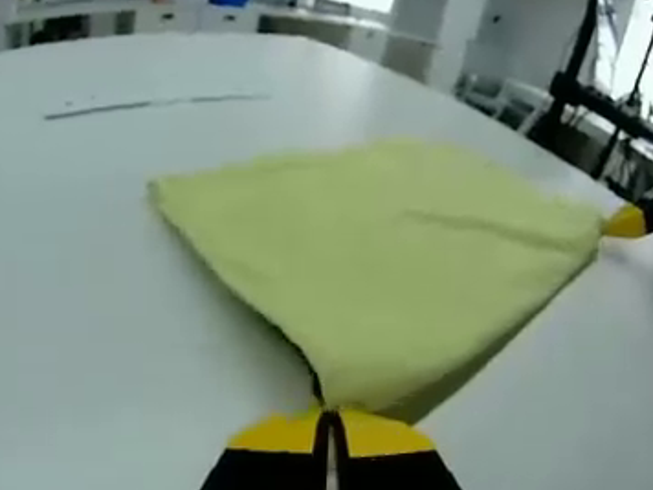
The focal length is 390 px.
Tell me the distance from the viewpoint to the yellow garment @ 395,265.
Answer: Roughly 21.8 centimeters from the viewpoint.
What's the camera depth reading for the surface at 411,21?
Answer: Maybe 381.5 centimeters.
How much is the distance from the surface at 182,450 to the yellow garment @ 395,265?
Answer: Straight line: 14.8 centimeters.
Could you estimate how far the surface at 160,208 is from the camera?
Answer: I'd estimate 23.1 centimeters.
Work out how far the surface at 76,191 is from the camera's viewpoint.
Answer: That's 23.2 centimeters.
